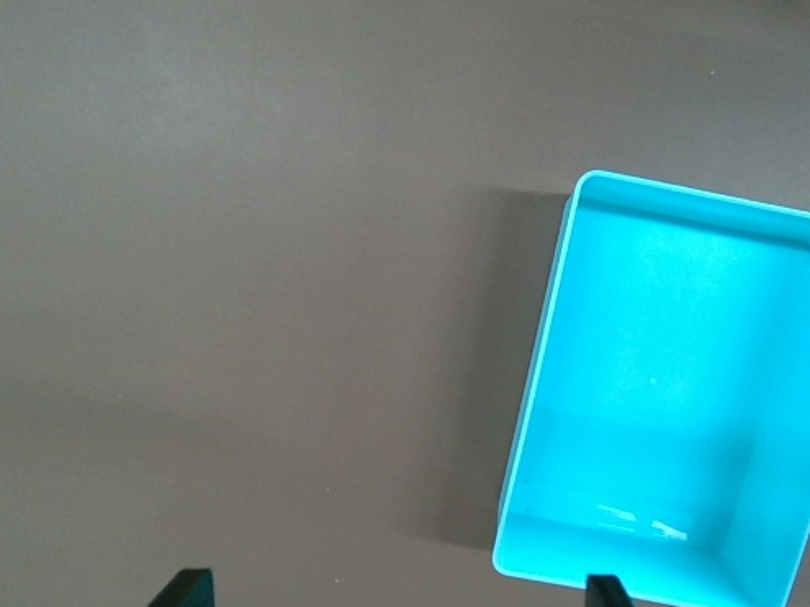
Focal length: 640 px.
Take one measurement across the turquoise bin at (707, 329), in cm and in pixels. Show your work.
True size ≈ 31.9 cm
Opposite edges: (650, 599), (739, 200)
Size in pixels = √((739 - 650)² + (599 - 200)²) = 409 px
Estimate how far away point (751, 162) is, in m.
0.540
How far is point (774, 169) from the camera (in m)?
0.540
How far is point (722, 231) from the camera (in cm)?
55.0
